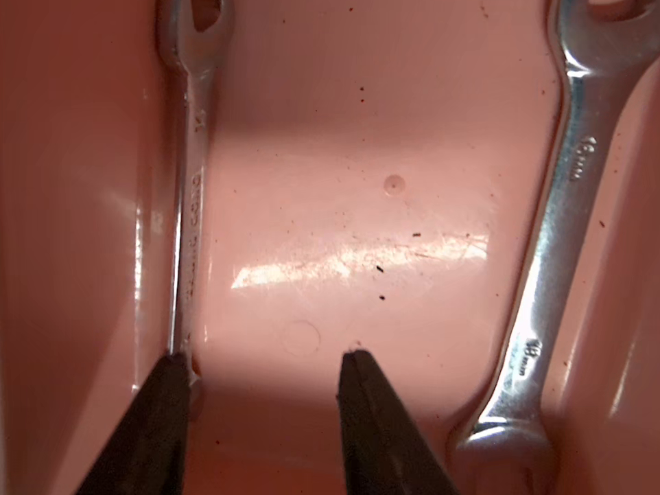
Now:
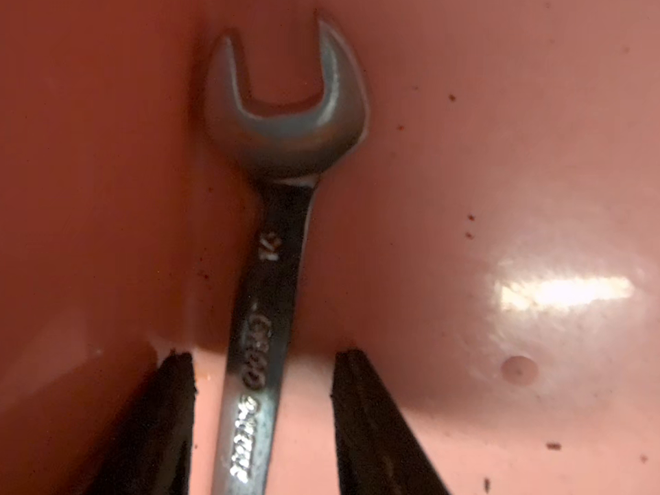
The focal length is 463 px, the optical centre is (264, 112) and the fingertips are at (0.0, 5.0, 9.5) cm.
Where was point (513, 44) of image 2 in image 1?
out of view
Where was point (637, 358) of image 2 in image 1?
[459, 169]
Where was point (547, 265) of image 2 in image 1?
[406, 116]
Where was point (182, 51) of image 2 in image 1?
out of view
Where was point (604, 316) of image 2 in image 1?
[439, 146]
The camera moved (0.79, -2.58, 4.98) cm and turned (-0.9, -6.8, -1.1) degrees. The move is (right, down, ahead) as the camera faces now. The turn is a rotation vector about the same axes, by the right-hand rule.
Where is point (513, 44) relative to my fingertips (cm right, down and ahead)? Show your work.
In image 1: out of view, so can't triangulate
Estimated depth ≈ 7.5 cm
Right of the camera = (x - centre x) · depth / focal length = (513 - 264) · 7.5 / 463 = 4.0 cm
Down from the camera = (y - centre y) · depth / focal length = (44 - 112) · 7.5 / 463 = -1.1 cm
Offset = (right, down, depth) - fingertips = (4.0, -1.1, 7.5) - (0.0, 5.0, 9.5) = (4.0, -6.1, -2.0) cm
Between the fingers? no
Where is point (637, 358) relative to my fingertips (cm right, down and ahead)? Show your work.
In image 1: (459, 169)
Lens distortion: small
With the camera's turn undone = (459, 169) rotated by (0.9, 6.8, 1.1) degrees = (526, 169)
Parallax in y = 169 - 358 = -189 px
Pixels from centre = 169 - 112 = 57 px
Depth = (focal length · move down - pixels from centre · move ahead) / parallax = (463 · (-2.58) - 57 · 4.98) / (-189) = (-1194.54 - 283.86) / (-189) = -1478.4 / (-189) = 7.8 cm
Right of the camera ≈ 6.3 cm
Down from the camera ≈ 3.9 cm
Offset = (right, down, depth) - fingertips = (6.3, 3.9, 7.8) - (0.0, 5.0, 9.5) = (6.3, -1.1, -1.7) cm
Between the fingers? no
